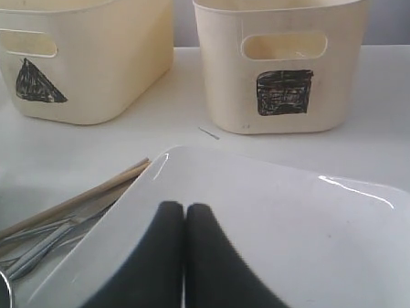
<question>how far is the plate seen at (304, 231) in front of gripper along the direction its pointing
(in centimetres) Number only.</question>
<answer>18.6</answer>
<question>Does the plate seen at (304, 231) sit on the left-hand side of the gripper in this picture?</question>
<answer>No.</answer>
